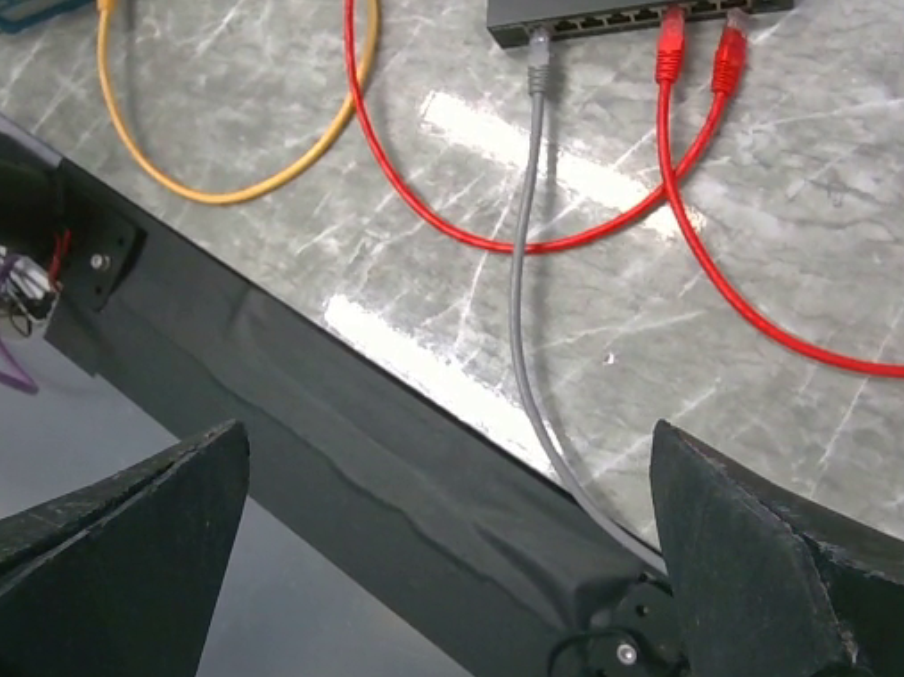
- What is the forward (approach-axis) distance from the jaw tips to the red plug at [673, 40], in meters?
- 0.270 meters ahead.
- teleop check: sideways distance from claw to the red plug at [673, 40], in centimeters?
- 10.7 centimeters right to line up with the red plug at [673, 40].
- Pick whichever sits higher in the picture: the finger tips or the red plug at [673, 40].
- In the picture, the red plug at [673, 40] appears higher than the finger tips.
